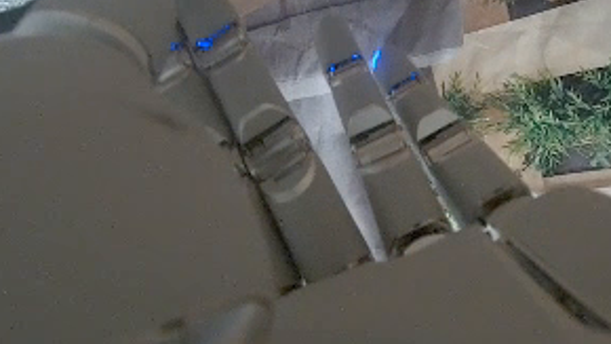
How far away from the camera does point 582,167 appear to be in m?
0.553

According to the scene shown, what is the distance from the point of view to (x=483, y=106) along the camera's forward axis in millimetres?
588

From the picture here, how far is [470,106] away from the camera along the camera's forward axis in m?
0.594

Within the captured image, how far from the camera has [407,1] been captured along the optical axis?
0.623m

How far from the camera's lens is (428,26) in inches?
23.63

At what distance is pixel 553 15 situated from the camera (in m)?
0.528

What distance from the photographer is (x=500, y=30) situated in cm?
55.7
